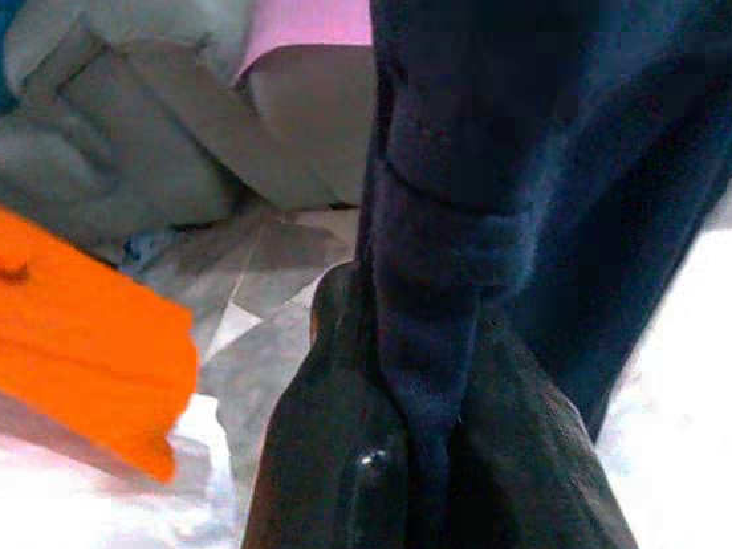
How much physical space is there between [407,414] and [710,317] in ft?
2.806

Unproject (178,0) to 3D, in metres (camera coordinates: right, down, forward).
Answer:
(-0.246, -0.359, 0.693)

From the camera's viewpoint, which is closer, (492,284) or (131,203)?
(492,284)

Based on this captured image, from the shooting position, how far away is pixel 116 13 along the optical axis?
2.335ft

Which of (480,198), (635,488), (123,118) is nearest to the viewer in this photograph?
(480,198)

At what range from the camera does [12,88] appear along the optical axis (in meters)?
0.823

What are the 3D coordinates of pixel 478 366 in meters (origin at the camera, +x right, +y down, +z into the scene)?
(0.013, 0.011, 0.065)

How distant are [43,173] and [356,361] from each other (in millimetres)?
1064

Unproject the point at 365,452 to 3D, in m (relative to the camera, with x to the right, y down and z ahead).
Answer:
(0.000, 0.019, 0.056)

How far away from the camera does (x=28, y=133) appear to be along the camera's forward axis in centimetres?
88.9

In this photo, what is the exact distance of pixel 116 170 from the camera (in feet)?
3.157

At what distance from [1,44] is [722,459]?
1.181 meters

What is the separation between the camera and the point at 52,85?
32.12 inches

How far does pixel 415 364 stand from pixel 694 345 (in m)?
0.832

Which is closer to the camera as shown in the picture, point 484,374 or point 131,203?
point 484,374

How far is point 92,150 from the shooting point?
92.0 centimetres

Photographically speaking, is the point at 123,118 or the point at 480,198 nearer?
the point at 480,198

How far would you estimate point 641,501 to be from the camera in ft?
2.217

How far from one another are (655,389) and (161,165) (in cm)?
86.7

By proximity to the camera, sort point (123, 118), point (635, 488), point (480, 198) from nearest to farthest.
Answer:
point (480, 198) < point (635, 488) < point (123, 118)

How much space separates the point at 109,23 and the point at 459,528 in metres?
0.834

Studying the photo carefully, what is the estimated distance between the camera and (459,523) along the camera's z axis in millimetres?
62

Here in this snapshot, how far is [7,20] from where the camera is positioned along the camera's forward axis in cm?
83.3
